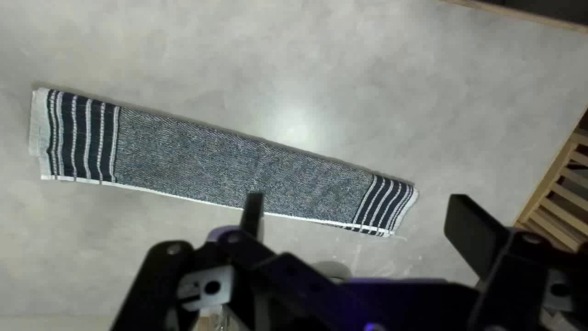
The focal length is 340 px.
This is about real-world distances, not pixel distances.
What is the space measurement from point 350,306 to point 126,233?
2.259 ft

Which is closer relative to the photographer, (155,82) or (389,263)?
(155,82)

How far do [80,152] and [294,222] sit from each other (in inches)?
16.14

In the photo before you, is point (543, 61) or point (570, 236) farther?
point (570, 236)

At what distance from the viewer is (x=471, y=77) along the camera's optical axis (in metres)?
0.60

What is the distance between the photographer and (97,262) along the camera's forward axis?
689 millimetres

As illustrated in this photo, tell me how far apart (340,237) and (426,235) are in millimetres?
210

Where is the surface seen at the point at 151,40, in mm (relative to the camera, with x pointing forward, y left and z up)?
(496, 208, 187)

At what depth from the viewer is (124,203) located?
24.84 inches

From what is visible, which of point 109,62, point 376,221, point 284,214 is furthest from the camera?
point 376,221

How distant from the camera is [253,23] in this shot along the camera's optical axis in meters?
0.50

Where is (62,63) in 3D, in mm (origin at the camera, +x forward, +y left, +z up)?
(496, 339, 153)

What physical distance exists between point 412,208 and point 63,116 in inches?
26.55

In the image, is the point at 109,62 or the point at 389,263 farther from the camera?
the point at 389,263

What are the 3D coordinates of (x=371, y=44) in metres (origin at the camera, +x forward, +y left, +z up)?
(0.545, -0.127, 0.199)

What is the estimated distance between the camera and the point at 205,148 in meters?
0.58

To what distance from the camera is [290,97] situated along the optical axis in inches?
22.50

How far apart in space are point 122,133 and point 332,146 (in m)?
0.36

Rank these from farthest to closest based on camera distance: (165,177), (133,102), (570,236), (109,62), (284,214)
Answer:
(570,236) → (284,214) → (165,177) → (133,102) → (109,62)

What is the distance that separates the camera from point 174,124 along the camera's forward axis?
0.56 meters

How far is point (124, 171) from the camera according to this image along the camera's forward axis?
22.97 inches

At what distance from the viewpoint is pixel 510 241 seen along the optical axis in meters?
0.12
